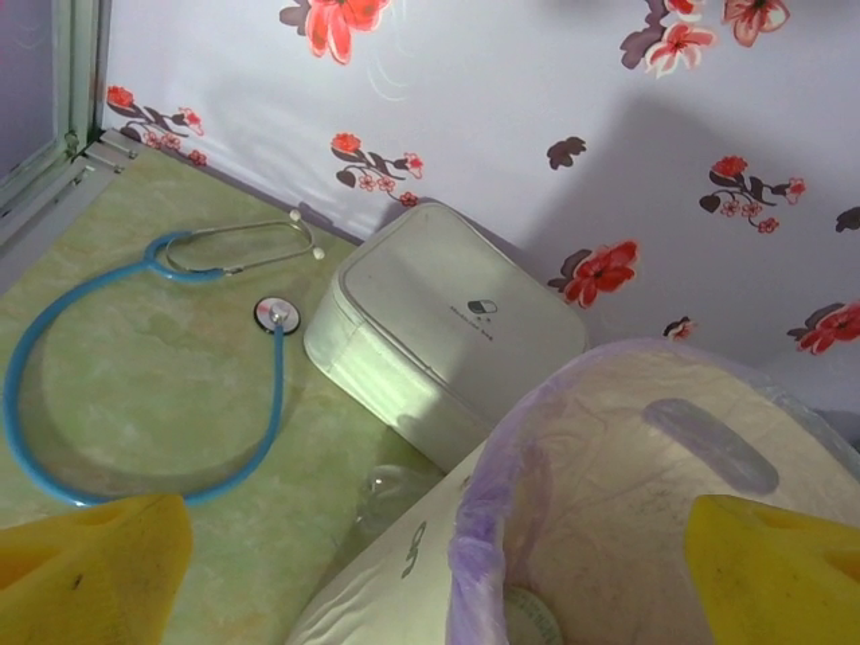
<question>Looking at the picture, would you say the white lid at (440, 292) is left or right of the blue stethoscope at (276, 315)?</question>
<answer>right</answer>
<question>Is 63 centimetres forward too short, in the sense that the gripper's fingertips would stop short of the blue stethoscope at (276, 315)?</question>
<answer>no</answer>
